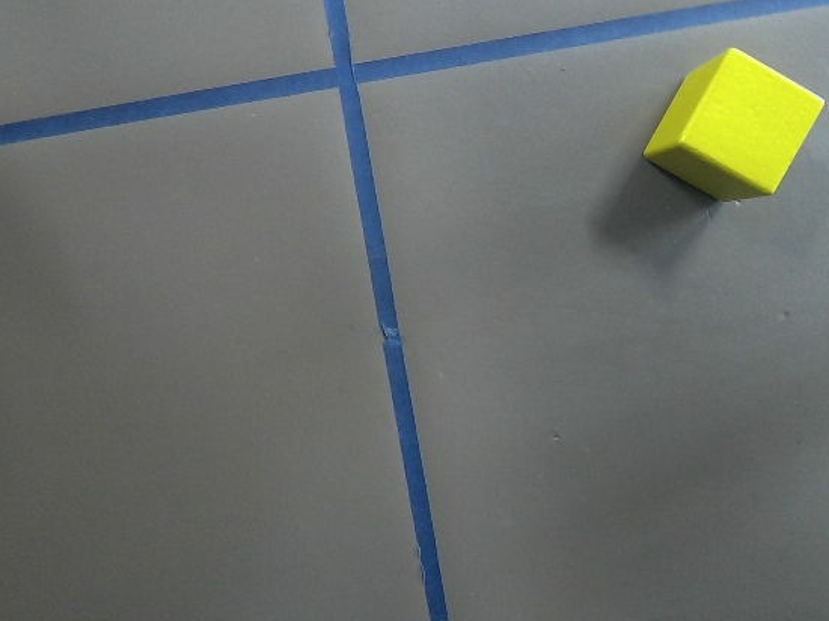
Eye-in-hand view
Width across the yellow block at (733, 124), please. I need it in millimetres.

65

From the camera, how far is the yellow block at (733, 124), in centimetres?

31.2

